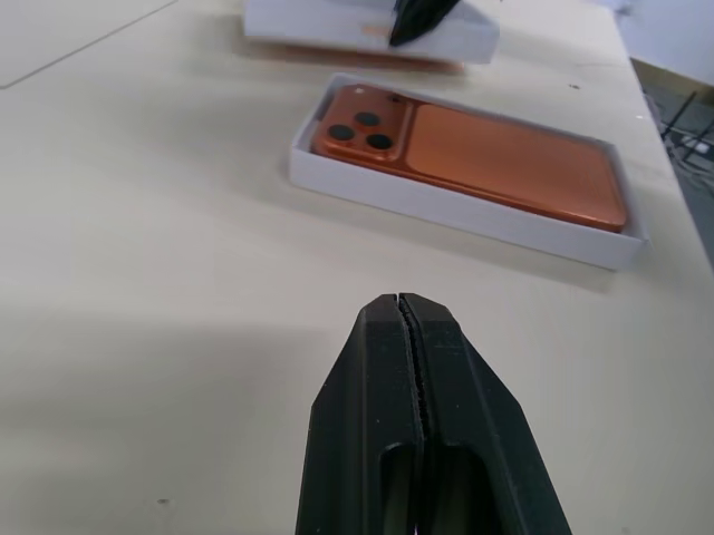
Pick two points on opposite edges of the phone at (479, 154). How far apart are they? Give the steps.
True size ≈ 15.7 cm
Edge pixels: (326, 113), (619, 192)
Apparent size = √((619 − 326)² + (192 − 113)²) = 303 px
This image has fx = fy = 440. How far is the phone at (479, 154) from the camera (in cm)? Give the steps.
Distance from the camera = focal length × true size / apparent size = 440 × 15.7 / 303 = 22.8 cm
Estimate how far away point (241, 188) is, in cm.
20.6
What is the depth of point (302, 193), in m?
0.211
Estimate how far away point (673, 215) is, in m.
0.252
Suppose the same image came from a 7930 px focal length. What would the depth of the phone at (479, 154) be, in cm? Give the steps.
Distance from the camera = focal length × true size / apparent size = 7930 × 15.7 / 303 = 410.9 cm
